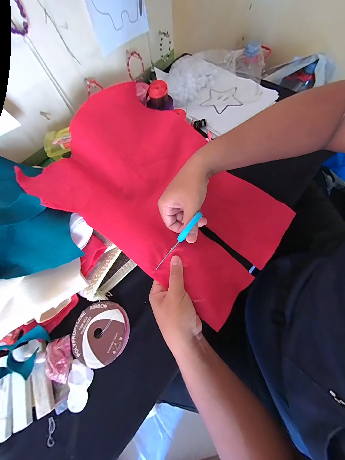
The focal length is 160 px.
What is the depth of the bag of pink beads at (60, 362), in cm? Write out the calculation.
Opposite edges: (63, 336), (63, 384)
Actual size ≈ 8.2 cm
Size in pixels = 384 − 336 = 48 px
Distance from the camera = focal length × actual size ÷ size in pixels = 160 × 8.2 ÷ 48 = 27.3 cm
